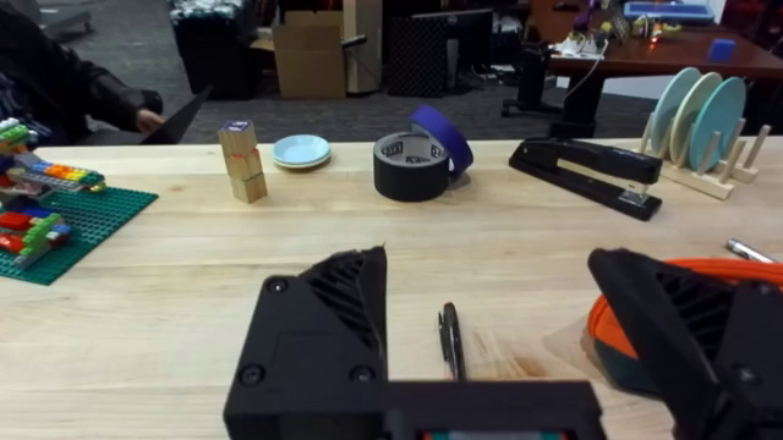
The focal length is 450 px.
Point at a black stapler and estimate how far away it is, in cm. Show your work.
Pixel: (607, 172)
Opposite edges: (528, 139), (647, 188)
Size in the image = sqrt((647 - 528)^2 + (188 - 139)^2) = 129 px
Actual size: about 14.9 cm
Distance from the camera = focal length * actual size / size in the image = 450 * 14.9 / 129 = 52.0 cm
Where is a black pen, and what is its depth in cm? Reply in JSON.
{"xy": [447, 318], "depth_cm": 37.2}
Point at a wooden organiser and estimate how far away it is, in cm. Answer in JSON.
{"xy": [711, 182], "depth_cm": 53.1}
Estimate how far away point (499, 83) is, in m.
3.44
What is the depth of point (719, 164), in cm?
57.6
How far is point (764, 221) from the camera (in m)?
0.49
